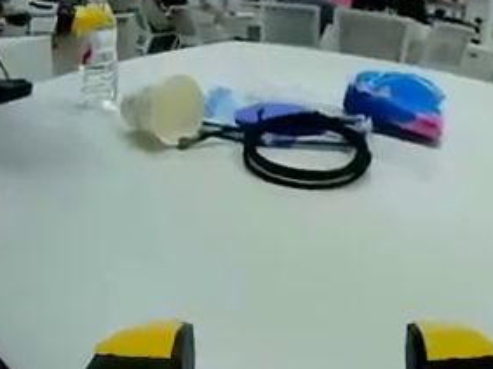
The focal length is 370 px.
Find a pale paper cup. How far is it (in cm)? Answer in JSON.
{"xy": [162, 110], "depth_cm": 36.8}
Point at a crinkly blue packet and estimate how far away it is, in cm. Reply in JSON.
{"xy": [396, 105], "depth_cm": 45.2}
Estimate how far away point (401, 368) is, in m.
0.158
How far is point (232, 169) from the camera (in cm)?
34.5
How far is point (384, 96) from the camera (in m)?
0.461
